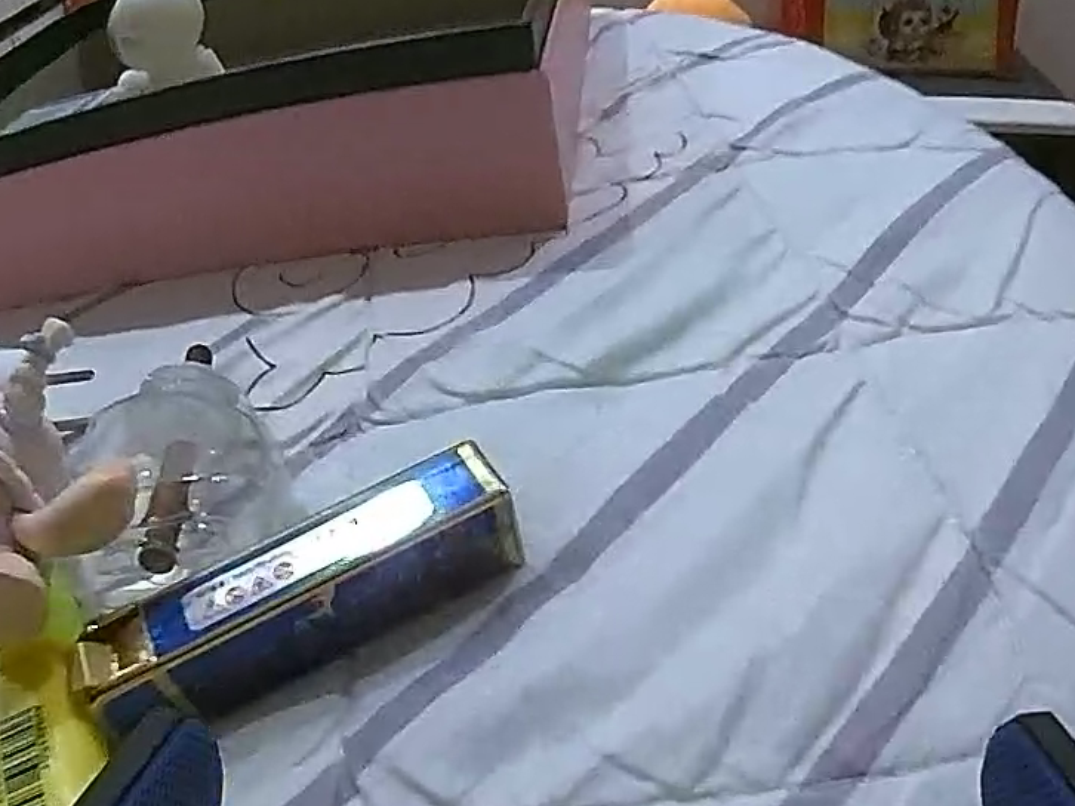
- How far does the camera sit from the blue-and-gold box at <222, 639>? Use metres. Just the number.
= 0.134
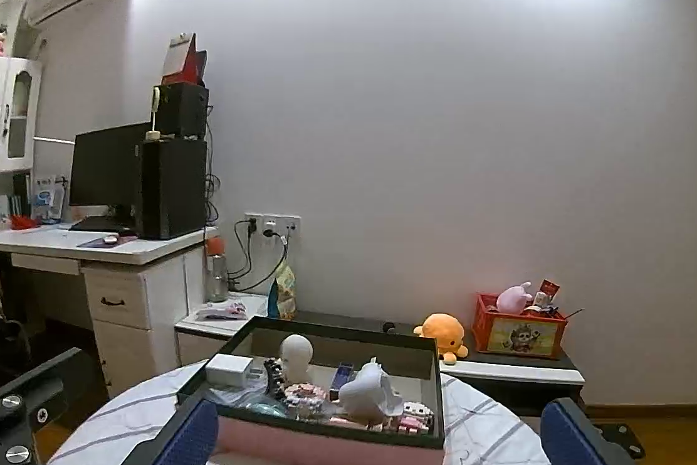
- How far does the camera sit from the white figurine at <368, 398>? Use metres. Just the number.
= 0.372
